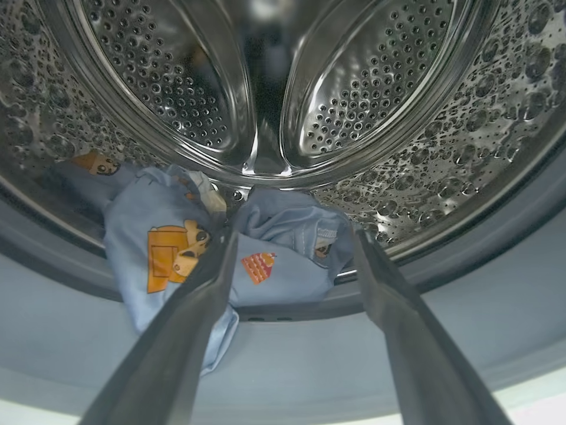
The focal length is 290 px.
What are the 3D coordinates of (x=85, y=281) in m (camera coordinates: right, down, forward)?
(-0.133, 0.047, 0.203)

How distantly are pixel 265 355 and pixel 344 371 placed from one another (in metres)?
0.053

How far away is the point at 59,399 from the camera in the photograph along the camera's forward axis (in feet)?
0.518

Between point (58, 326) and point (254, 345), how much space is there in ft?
0.388

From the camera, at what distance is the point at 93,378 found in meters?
0.170

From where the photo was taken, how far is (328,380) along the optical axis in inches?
6.98

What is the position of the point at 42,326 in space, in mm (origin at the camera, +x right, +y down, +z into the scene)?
(-137, 65, 171)

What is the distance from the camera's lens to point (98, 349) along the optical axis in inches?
7.09

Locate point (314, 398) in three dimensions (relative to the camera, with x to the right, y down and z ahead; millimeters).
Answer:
(19, 111, 172)

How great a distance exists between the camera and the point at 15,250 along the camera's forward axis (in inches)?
7.20

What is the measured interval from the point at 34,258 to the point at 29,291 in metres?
0.022

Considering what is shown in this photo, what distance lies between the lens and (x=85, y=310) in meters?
0.192

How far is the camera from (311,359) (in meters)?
0.189

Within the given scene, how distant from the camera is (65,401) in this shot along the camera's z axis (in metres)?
0.159

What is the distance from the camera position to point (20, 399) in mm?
149
